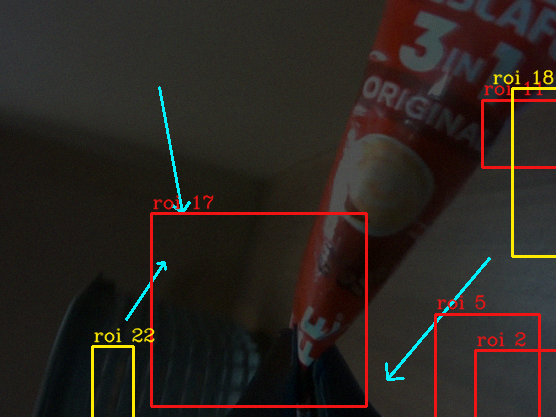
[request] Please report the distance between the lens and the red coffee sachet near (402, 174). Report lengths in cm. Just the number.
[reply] 6.1
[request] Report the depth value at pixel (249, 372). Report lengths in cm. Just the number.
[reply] 48.4
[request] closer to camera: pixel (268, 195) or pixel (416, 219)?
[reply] pixel (416, 219)
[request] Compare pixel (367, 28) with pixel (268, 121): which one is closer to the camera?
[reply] pixel (367, 28)
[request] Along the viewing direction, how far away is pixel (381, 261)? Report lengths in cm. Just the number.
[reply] 6.7
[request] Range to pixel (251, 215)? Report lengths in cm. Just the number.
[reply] 90.9
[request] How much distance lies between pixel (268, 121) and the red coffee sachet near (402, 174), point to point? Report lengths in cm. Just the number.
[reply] 47.2
